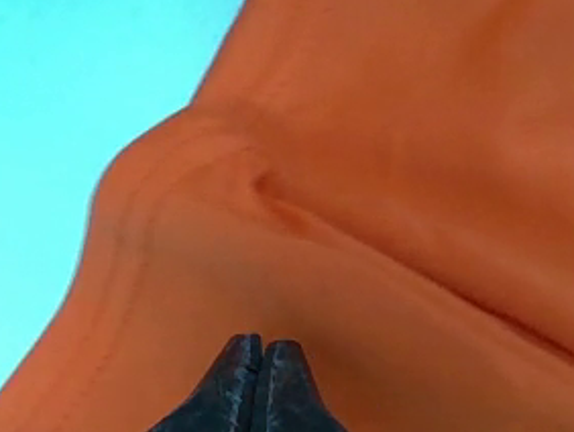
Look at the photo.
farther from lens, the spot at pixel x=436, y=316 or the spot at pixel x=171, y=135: The spot at pixel x=171, y=135
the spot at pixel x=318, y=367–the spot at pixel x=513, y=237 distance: 2 in
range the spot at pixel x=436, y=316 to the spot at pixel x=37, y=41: 5 in
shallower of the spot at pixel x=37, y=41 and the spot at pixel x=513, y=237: The spot at pixel x=513, y=237
